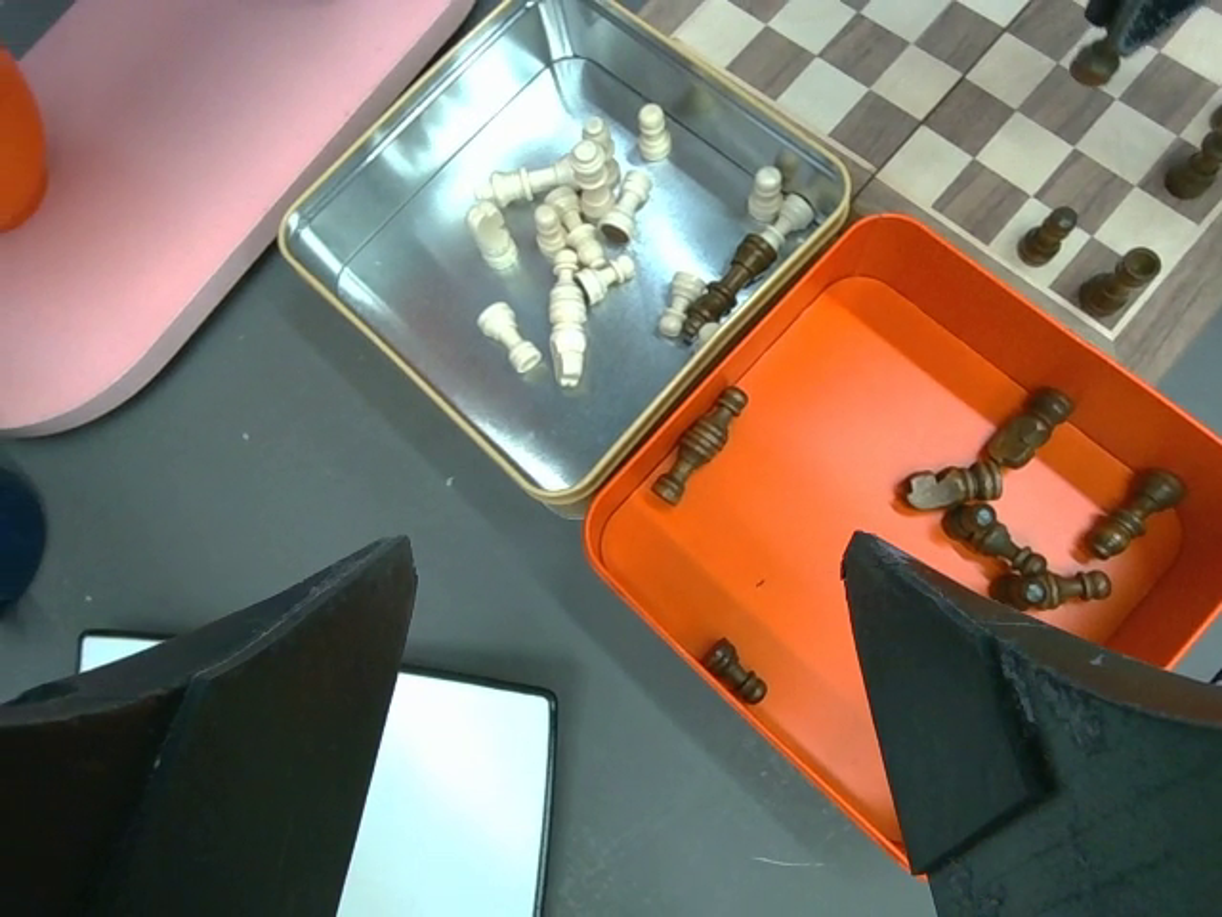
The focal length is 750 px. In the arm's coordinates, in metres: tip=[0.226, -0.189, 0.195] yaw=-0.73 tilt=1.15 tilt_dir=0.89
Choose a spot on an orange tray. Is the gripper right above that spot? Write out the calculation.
Orange tray: at (881, 373)
Going straight down, the gripper lands at: (676, 616)
Gap right in the picture ≈ 0.094 m
Gap up in the picture ≈ 0.104 m
Picture right, in the arm's axes = (cos(yaw), sin(yaw)) = (cos(-0.73), sin(-0.73)) = (0.745, -0.667)
Picture up, in the arm's axes = (-sin(yaw), cos(yaw)) = (0.667, 0.745)
Move = gap right * picture right + gap up * picture up = 0.094 * (0.745, -0.667) + 0.104 * (0.667, 0.745) = (0.139, 0.015) m
Goal = tip + move = (0.226, -0.189) + (0.139, 0.015) = (0.365, -0.174) m
Distance to move = sqrt(0.139^2 + 0.015^2) = 0.140 m
Lined up (within 0.02 m)? 0.140 >= 0.02, so no
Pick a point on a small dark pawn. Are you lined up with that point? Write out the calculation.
Small dark pawn: at (728, 660)
Going straight down, the gripper lands at: (676, 616)
Gap right in the picture ≈ 0.021 m
Gap up in the picture ≈ -0.019 m
Picture right, in the arm's axes = (cos(yaw), sin(yaw)) = (cos(-0.73), sin(-0.73)) = (0.745, -0.667)
Picture up, in the arm's axes = (-sin(yaw), cos(yaw)) = (0.667, 0.745)
Move = gap right * picture right + gap up * picture up = 0.021 * (0.745, -0.667) + (-0.019) * (0.667, 0.745) = (0.003, -0.028) m
Goal = tip + move = (0.226, -0.189) + (0.003, -0.028) = (0.229, -0.217) m
Distance to move = sqrt(0.003^2 + (-0.028)^2) = 0.028 m
Lined up (within 0.02 m)? 0.028 >= 0.02, so no
